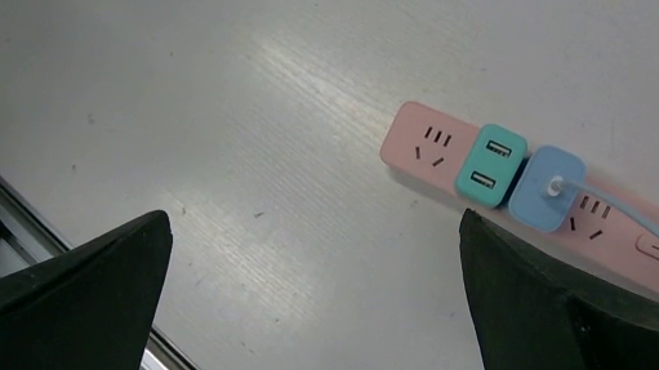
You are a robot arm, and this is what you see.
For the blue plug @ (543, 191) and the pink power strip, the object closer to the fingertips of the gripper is the blue plug.
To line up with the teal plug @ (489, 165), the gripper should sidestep right.
